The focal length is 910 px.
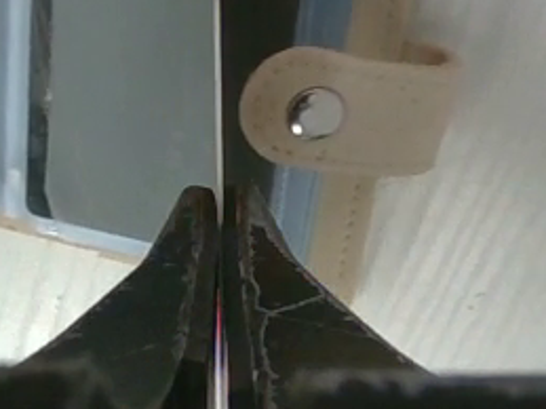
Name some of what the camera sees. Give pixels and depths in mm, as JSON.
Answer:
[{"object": "grey card", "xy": [121, 55], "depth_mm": 181}]

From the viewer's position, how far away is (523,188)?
7.23 inches

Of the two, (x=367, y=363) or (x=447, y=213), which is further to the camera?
(x=447, y=213)

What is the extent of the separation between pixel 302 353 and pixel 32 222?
137mm

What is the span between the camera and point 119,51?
0.181 m

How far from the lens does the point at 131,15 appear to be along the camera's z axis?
0.177 metres

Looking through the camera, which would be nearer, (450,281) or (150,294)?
(150,294)

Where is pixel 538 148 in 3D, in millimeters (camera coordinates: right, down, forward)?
(51, -11, 179)

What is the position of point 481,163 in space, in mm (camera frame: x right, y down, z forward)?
(41, -8, 183)

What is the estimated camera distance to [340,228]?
19.2 centimetres

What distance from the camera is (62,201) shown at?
0.200 meters

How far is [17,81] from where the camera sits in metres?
0.189

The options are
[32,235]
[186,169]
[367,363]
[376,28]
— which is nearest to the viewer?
[367,363]

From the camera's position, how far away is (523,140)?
17.9 cm

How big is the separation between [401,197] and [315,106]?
0.134ft

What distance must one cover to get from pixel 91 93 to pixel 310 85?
5.4cm

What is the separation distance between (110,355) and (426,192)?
117mm

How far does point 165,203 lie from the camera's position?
0.195 metres
